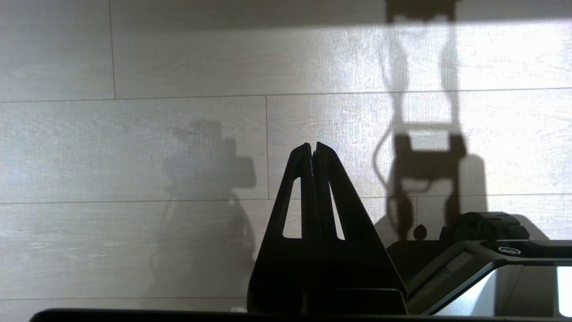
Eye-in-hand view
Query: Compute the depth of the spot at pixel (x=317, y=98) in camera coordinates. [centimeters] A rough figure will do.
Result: The depth is 54 cm.
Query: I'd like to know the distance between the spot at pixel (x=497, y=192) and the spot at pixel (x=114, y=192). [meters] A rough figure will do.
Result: That's roughly 0.73 m.
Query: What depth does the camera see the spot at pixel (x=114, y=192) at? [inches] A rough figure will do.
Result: The camera is 22 in from the spot at pixel (x=114, y=192).
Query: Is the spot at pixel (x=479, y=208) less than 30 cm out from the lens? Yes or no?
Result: No.
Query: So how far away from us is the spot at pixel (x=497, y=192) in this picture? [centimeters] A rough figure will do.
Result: Somewhere near 54 cm.
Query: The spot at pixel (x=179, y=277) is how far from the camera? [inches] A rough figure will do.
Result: 23 in.
